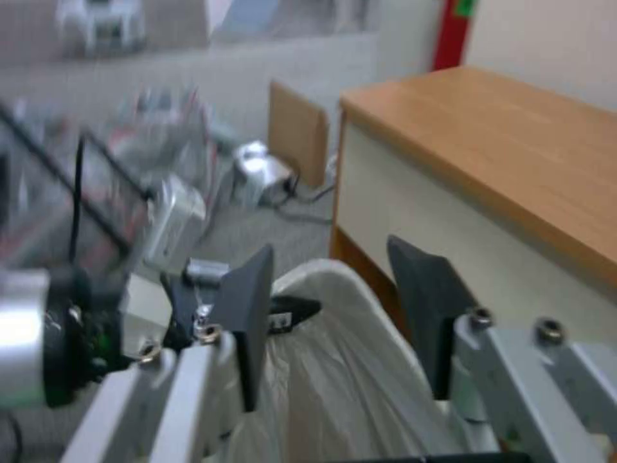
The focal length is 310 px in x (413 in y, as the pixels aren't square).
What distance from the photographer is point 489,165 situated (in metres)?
0.33

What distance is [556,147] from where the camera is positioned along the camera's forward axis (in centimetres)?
36.2

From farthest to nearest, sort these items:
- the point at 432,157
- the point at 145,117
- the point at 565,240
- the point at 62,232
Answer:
the point at 145,117
the point at 62,232
the point at 432,157
the point at 565,240

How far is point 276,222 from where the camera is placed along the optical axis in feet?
3.24

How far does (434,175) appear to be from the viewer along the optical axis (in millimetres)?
355

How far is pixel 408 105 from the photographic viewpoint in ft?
1.41

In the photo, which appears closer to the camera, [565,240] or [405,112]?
[565,240]

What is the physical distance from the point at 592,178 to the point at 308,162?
0.87 metres

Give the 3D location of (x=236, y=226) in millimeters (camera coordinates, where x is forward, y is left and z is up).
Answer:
(958, 221, 18)

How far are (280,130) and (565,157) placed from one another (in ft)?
3.24

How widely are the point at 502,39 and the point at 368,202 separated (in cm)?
37.8

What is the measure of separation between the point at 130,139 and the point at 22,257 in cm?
31.0

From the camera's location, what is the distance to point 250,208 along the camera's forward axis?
3.368ft

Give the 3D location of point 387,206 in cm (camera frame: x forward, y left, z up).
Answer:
(43.2, -10.8, 2.9)

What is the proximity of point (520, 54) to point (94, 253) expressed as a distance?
3.131ft

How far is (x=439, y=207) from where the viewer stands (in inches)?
14.28

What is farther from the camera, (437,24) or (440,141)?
(437,24)

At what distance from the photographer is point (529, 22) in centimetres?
53.7

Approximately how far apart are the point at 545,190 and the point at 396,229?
173 millimetres

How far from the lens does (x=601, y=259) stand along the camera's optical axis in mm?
238

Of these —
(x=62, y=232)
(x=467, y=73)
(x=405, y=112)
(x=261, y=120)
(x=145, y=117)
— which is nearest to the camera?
(x=405, y=112)

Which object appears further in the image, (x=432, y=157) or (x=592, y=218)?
(x=432, y=157)

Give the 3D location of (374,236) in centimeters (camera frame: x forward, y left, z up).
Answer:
(47.4, -9.9, -0.3)
